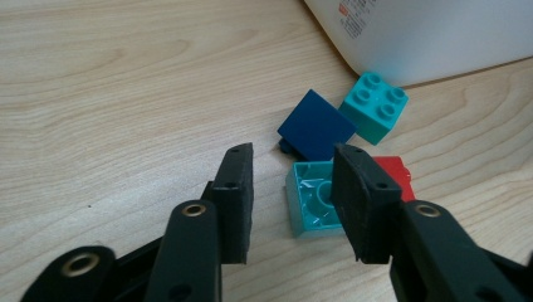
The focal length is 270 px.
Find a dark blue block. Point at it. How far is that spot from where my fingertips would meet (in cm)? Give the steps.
Where the fingertips would meet: at (290, 169), depth ≈ 11.4 cm
Dark blue block: at (316, 127), depth ≈ 13.9 cm
Ahead = object depth − fingertip depth = 13.9 − 11.4 = 2.5 cm
Right of the fingertips ≈ 1.6 cm
Down from the fingertips ≈ -2.0 cm
Distance = √(ahead² + right² + down²) = √(2.5² + 1.6² + (-2.0)²) = 3.6 cm
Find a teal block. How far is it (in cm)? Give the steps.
Position in the image: (375, 102)
Edge pixels: (357, 130), (387, 84)
Size in the image = √((387 − 357)² + (130 − 84)²) = 55 px
True size ≈ 3.4 cm
Depth = focal length × true size / size in the image = 270 × 3.4 / 55 = 16.7 cm
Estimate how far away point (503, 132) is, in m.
0.191
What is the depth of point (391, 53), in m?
0.156
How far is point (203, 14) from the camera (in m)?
0.201
